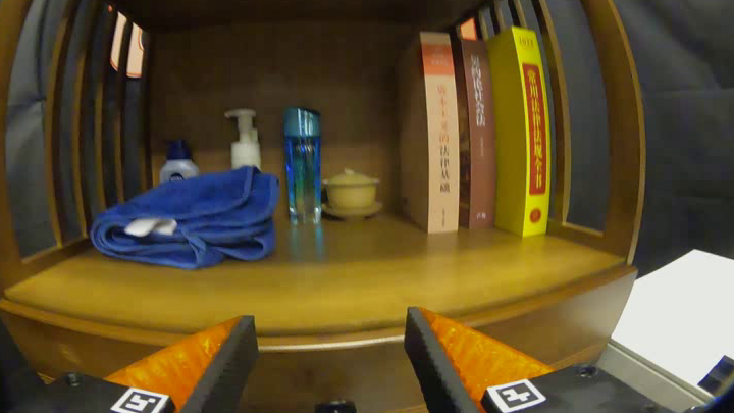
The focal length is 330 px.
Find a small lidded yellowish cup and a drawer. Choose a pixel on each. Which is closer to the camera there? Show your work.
Small lidded yellowish cup: pixel (352, 192), depth ≈ 45.8 cm
Drawer: pixel (329, 388), depth ≈ 16.6 cm
Comparison: 16.6 < 45.8
Closer to the camera: drawer
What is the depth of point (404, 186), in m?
0.518
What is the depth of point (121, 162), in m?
0.415
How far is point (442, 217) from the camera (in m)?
0.383
